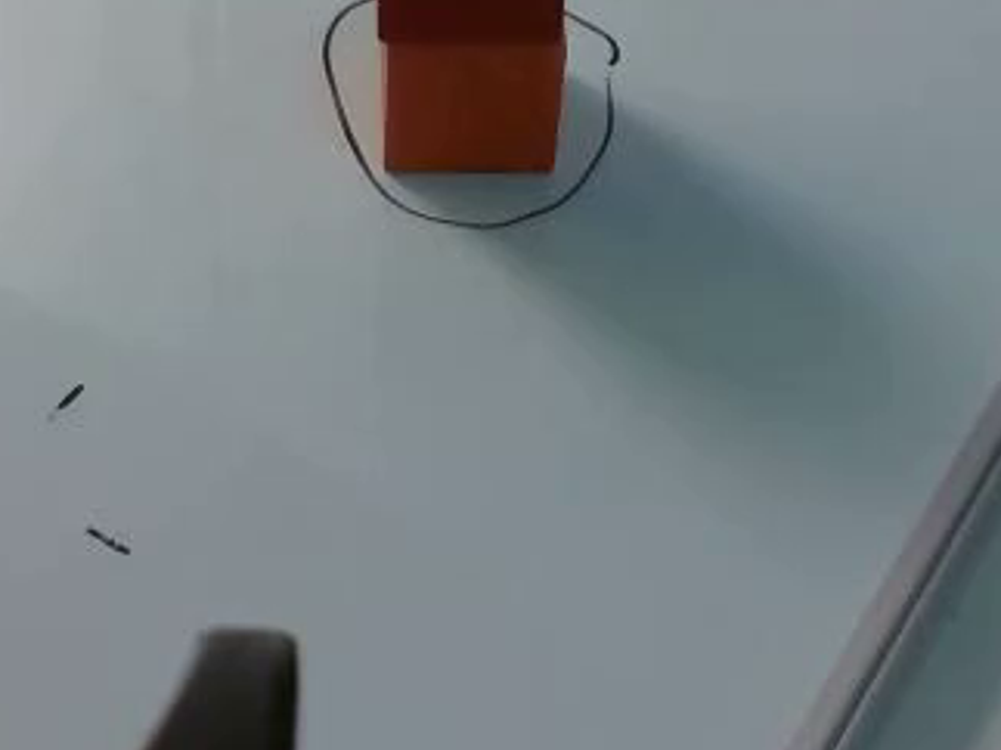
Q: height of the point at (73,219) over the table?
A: 0.0 cm
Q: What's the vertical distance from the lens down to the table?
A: 38.8 cm
